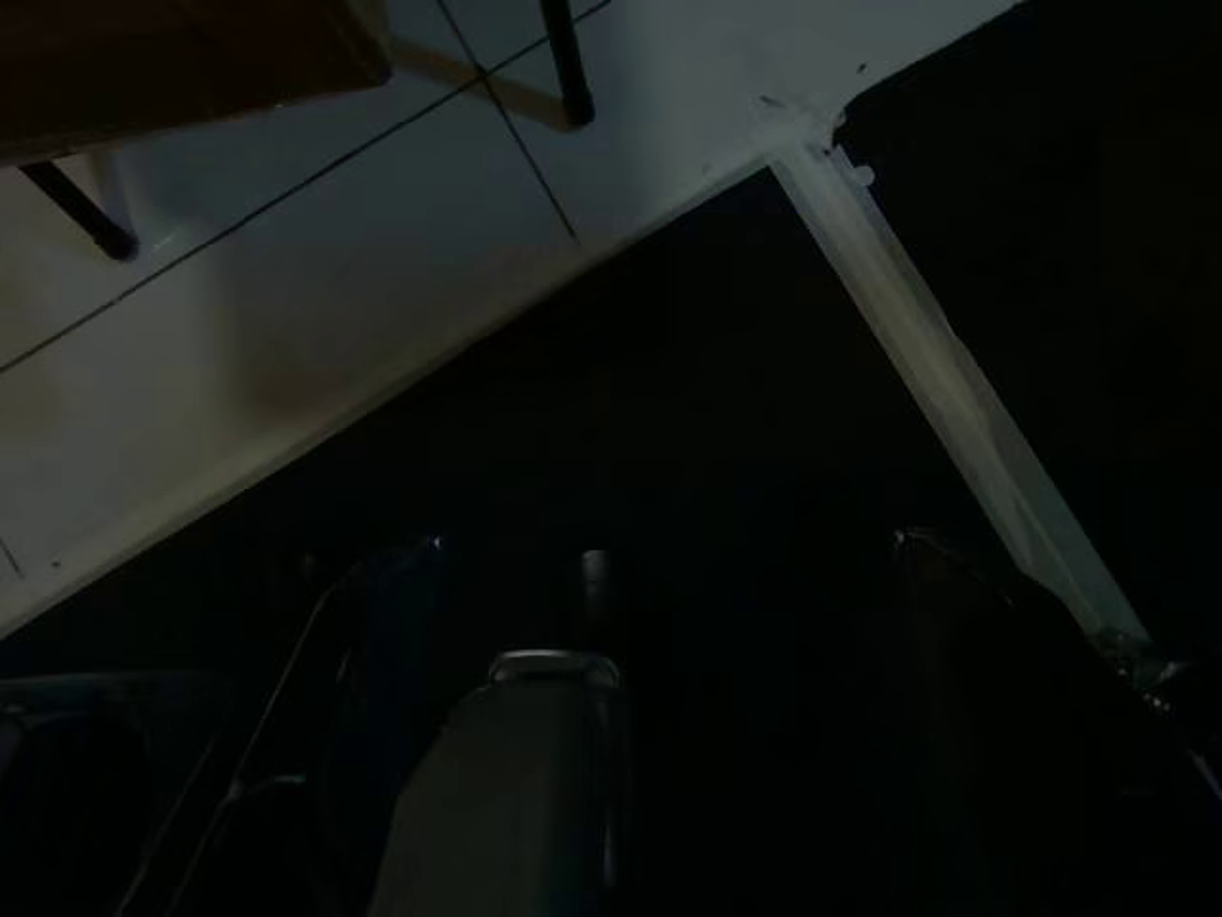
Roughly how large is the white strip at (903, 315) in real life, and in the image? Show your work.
Actual span ≈ 49.9 cm
Edges: (794, 142), (1101, 629)
Apparent span = √((1101 − 794)² + (629 − 142)²) = 576 px
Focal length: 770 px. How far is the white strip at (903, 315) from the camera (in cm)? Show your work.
Distance from the camera = focal length × actual span / apparent span = 770 × 49.9 / 576 = 66.7 cm
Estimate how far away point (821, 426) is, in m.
0.670
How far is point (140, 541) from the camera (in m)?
0.709
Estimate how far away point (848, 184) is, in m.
0.666
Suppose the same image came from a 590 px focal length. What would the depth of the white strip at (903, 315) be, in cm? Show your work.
Distance from the camera = focal length × actual span / apparent span = 590 × 49.9 / 576 = 51.1 cm
